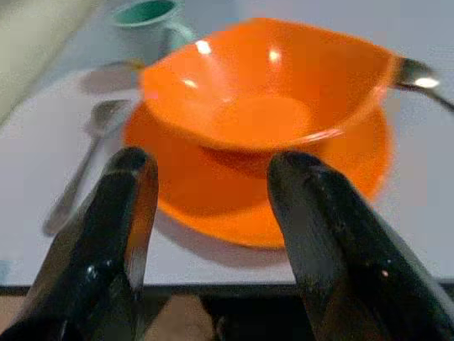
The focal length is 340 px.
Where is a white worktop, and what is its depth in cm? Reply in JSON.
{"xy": [17, 232], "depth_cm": 28.1}
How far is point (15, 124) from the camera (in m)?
0.42
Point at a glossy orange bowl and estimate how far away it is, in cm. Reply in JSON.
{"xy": [269, 84], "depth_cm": 34.2}
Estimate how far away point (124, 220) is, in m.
0.06
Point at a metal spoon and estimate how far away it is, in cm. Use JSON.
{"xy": [80, 169], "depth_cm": 32.5}
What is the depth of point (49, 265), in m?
0.06
